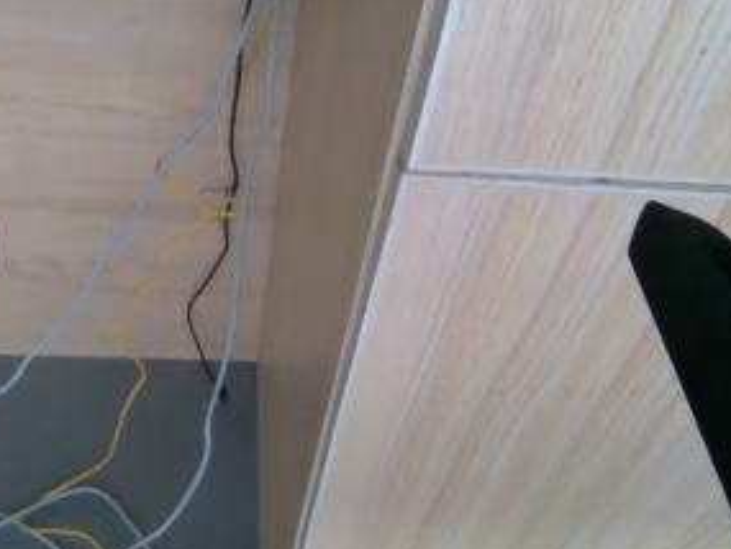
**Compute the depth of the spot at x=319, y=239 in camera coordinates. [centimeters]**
The spot at x=319, y=239 sits about 61.7 centimeters away.

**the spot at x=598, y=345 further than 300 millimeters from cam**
yes

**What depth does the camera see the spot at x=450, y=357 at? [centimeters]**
Roughly 49.7 centimeters from the viewpoint.

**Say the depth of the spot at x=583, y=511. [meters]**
Its depth is about 0.648 meters.

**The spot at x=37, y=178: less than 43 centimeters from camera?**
no

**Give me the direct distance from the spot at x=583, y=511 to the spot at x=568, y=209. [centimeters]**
Around 31.3 centimeters.

